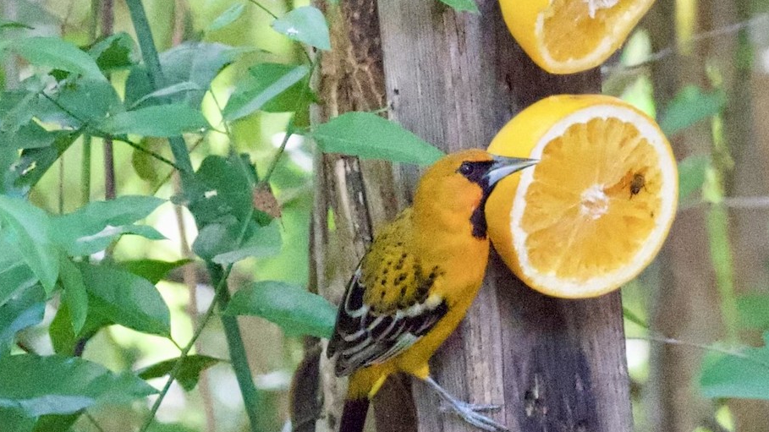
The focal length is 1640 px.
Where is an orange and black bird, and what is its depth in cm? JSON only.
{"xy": [414, 292], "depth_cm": 64.8}
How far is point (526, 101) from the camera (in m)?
0.630
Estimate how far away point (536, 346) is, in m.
0.631
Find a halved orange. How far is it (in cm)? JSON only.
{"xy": [582, 195], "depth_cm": 63.0}
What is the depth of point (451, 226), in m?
0.632
